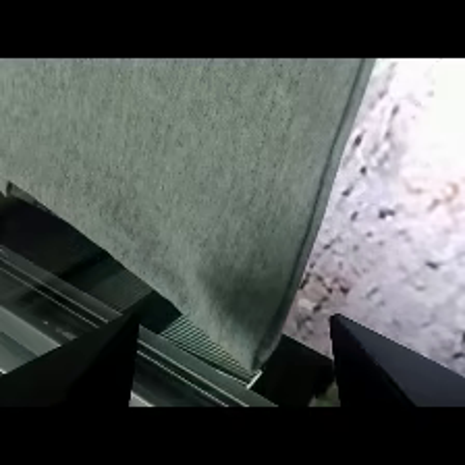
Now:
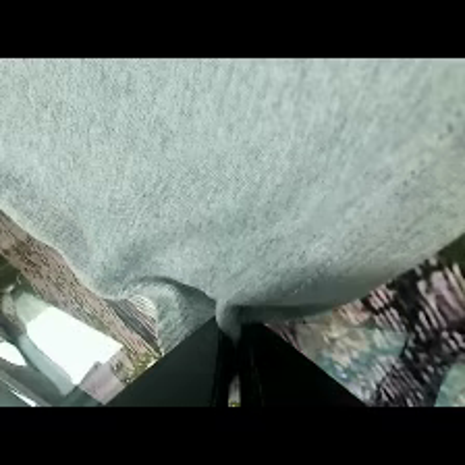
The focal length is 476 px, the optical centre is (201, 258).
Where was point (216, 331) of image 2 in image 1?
on the gripper
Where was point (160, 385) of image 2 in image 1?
on the gripper
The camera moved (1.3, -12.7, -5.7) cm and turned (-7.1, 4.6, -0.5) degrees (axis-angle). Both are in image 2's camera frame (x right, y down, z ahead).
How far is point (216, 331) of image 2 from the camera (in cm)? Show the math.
Same point in image 1: it moves with the camera, so can't triangulate
Estimated depth: about 14.4 cm
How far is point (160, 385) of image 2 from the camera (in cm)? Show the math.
Same point in image 1: it moves with the camera, so can't triangulate
Estimated depth: about 10.7 cm
